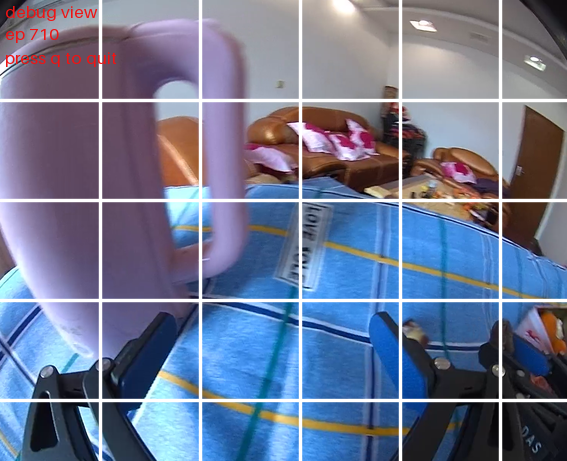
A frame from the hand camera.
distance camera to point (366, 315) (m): 0.180
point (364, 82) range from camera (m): 2.998
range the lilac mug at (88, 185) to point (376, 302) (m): 0.221
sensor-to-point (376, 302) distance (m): 0.188
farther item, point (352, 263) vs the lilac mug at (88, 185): point (352, 263)
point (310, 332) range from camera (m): 0.167
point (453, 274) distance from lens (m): 0.202
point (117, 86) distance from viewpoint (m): 0.073
